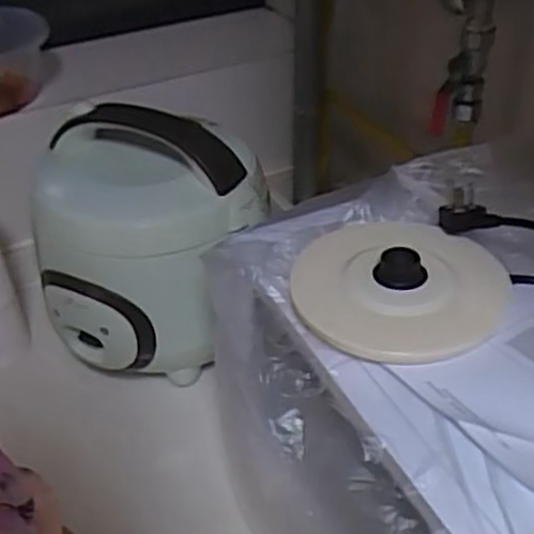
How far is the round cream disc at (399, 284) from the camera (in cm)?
53.0
